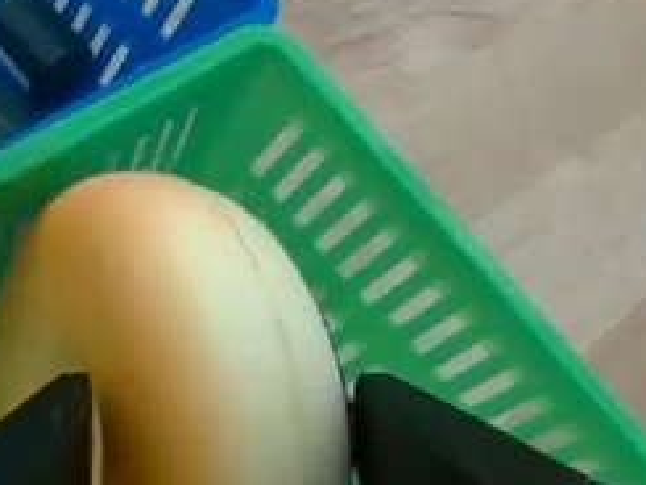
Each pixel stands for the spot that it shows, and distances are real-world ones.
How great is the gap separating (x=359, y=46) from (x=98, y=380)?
19.1 cm

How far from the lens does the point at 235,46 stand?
0.510 feet

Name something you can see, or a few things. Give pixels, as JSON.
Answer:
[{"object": "green basket", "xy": [452, 338]}]

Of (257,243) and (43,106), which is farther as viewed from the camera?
(43,106)

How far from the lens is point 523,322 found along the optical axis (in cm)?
15.8

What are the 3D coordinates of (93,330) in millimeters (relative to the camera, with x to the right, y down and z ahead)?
(-30, 12, 109)

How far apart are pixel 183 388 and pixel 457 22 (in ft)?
0.77

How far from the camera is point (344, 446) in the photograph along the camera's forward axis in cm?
10.7

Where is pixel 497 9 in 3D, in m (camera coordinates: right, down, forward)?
(0.059, -0.082, 0.321)

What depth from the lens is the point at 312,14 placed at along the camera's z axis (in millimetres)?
273

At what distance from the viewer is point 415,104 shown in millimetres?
275

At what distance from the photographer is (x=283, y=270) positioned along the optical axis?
111mm

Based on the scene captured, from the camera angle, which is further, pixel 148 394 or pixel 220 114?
pixel 220 114

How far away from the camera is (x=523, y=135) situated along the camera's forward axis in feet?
0.96

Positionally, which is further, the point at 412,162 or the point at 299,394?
the point at 412,162

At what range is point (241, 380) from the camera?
99mm

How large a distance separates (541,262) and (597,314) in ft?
0.07

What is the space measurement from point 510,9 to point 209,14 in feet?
0.57
